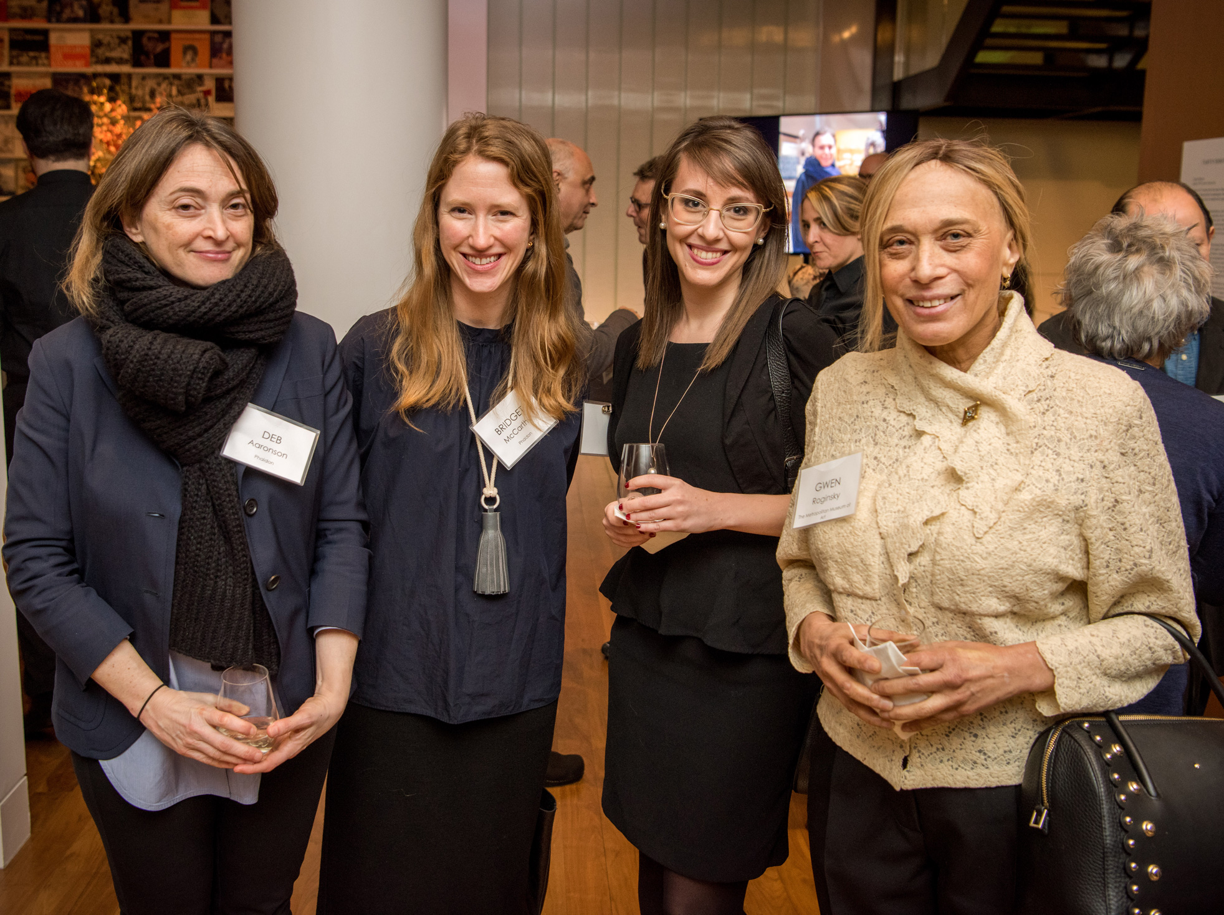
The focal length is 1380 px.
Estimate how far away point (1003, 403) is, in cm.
142.8
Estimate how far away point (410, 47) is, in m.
2.705
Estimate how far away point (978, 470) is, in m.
1.432
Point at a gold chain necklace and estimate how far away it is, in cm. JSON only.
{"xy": [656, 400], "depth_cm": 184.4}
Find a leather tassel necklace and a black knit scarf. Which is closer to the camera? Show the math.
Leather tassel necklace: pixel (490, 525), depth ≈ 172.3 cm
Black knit scarf: pixel (194, 422), depth ≈ 155.2 cm
Depths: 155.2 < 172.3
Answer: black knit scarf
